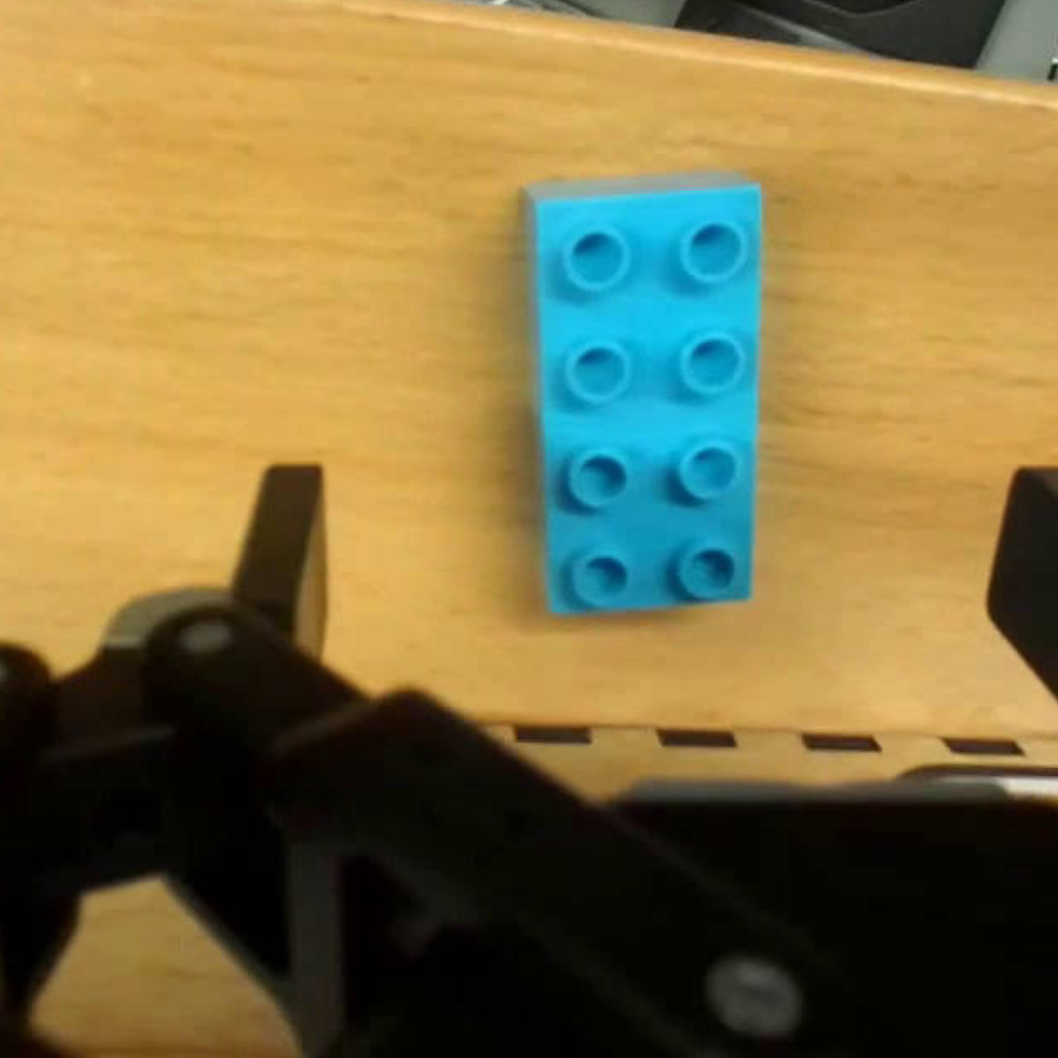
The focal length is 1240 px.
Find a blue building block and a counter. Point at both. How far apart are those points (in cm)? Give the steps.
Blue building block: pixel (650, 392), depth ≈ 20.8 cm
Counter: pixel (117, 267), depth ≈ 21.7 cm
Offset in the image plane ≈ 9.4 cm
Depth offset = 21.7 - 20.8 = 0.9 cm
Distance = √(offset in the image plane² + depth offset²) = √(9.4² + 0.9²) = 9.4 cm
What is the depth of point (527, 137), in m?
0.209
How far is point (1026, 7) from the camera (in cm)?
33.0
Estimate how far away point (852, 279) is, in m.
0.217
